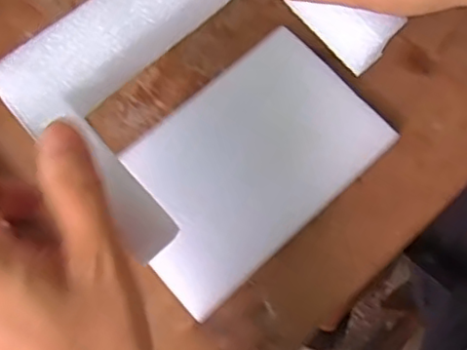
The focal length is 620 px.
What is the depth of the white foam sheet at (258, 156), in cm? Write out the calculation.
Endpoints: (150, 264), (345, 82)
True size ≈ 17.3 cm
Size in the image = √((345 - 150)² + (264 - 82)²) = 267 px
Depth = focal length × true size / size in the image = 620 × 17.3 / 267 = 40.2 cm
